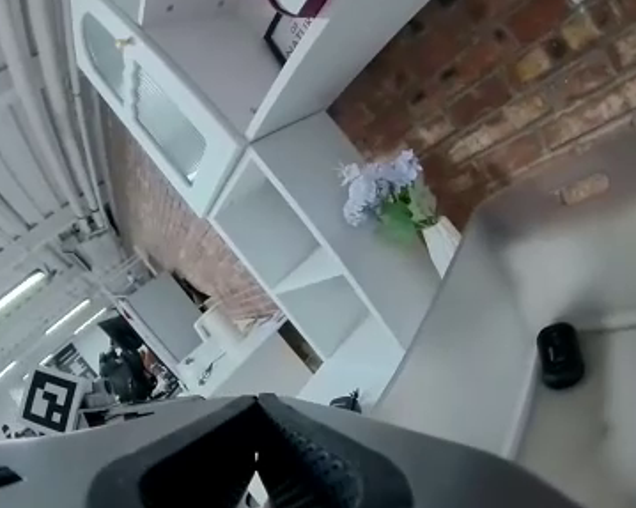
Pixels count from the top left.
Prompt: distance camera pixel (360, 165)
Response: Depth: 0.538 m.

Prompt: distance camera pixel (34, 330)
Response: Depth: 2.648 m.

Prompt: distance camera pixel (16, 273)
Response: Depth: 2.087 m.

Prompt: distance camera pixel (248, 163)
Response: Depth: 0.424 m.

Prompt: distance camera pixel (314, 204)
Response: Depth: 0.436 m.

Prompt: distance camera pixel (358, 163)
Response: Depth: 0.536 m.

